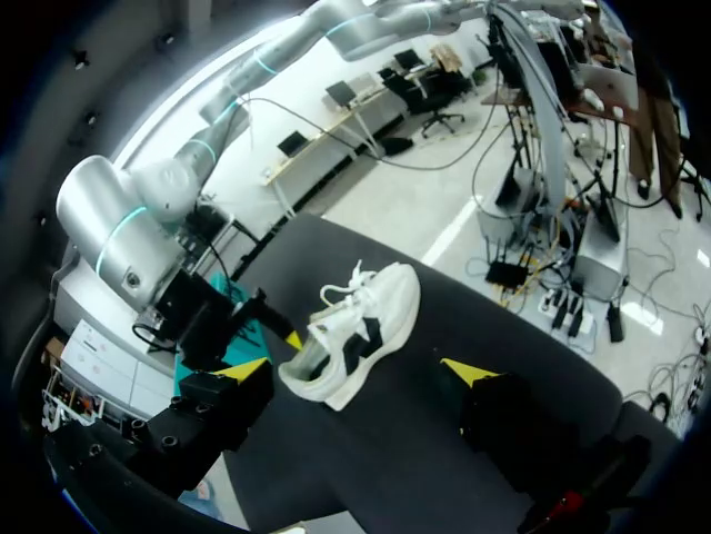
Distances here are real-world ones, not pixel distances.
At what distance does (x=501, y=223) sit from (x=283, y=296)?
3.075 ft

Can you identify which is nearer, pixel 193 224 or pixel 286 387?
pixel 286 387

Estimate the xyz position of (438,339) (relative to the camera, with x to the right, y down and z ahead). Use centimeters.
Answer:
(12.8, 10.4, 34.1)

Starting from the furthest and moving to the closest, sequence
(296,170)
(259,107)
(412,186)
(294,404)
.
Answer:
(296,170)
(259,107)
(412,186)
(294,404)

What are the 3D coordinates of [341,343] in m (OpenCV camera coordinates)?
(-0.021, 0.102, 0.330)

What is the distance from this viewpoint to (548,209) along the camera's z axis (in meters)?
0.723

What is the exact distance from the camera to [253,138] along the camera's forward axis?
2463 millimetres

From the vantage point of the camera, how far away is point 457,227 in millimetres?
1459

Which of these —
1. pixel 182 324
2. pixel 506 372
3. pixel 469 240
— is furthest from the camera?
pixel 469 240

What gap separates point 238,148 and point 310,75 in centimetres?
150.2

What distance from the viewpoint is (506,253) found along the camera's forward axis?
99.1cm

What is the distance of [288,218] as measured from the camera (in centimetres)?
319.9

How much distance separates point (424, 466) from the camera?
227 mm

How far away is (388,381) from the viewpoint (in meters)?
0.346

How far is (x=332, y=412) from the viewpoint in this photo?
360mm

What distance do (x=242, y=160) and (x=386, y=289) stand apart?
2.987m

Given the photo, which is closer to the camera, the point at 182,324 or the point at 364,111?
the point at 182,324

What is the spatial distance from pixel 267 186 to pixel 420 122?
8.165 feet

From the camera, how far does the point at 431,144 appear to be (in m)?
2.391

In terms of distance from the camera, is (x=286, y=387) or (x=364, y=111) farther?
(x=364, y=111)

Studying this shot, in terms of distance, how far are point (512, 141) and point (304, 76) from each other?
9.197 ft

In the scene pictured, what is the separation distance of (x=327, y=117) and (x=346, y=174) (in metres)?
0.930

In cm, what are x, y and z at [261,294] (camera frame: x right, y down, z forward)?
(-11.7, 2.6, 27.3)
